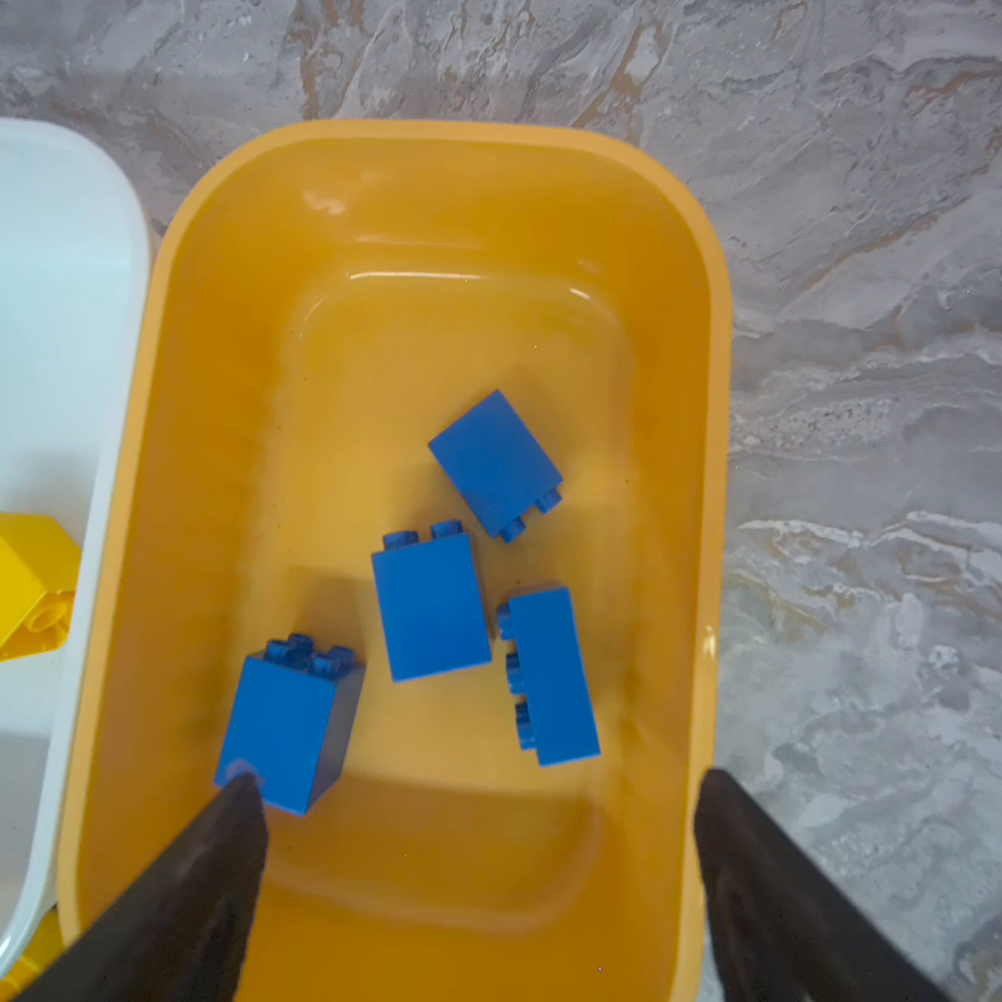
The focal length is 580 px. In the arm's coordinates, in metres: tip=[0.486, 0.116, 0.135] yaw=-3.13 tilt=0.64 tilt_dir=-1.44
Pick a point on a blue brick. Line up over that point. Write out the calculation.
Blue brick: at (293, 731)
Spot straight below the gripper: (496, 684)
Gap right in the image ≈ -0.061 m
Gap up in the image ≈ -0.008 m
Image right, in the arm's axes = (cos(yaw), sin(yaw)) = (cos(-3.13), sin(-3.13)) = (-1.000, -0.012)
Image up, in the arm's axes = (-sin(yaw), cos(yaw)) = (0.012, -1.000)
Move = gap right × image right + gap up × image up = -0.061 × (-1.000, -0.012) + (-0.008) × (0.012, -1.000) = (0.061, 0.009) m
New position = tip + move = (0.486, 0.116) + (0.061, 0.009) = (0.547, 0.125) m
Length of the move = √(0.061² + 0.009²) = 0.062 m
Already lined up (within 0.02 m)? 0.062 ≥ 0.02, so no
